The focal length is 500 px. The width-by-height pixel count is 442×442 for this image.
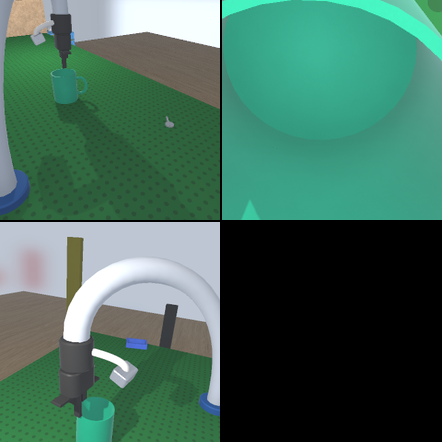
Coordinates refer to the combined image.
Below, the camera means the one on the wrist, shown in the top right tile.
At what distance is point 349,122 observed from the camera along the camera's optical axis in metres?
0.211

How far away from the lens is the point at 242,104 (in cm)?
20.7

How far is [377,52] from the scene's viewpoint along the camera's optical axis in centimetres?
19.9

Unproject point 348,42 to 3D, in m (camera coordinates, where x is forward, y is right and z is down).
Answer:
(0.198, 0.007, -0.027)

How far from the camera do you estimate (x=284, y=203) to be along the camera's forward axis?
0.168 metres

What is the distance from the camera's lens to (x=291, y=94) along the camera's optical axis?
0.678ft

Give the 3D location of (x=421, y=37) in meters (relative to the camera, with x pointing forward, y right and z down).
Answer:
(0.103, 0.018, -0.015)

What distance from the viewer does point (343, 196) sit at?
0.173m

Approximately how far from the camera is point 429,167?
0.151 m

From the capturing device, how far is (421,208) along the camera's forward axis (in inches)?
5.59

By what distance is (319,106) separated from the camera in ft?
0.685
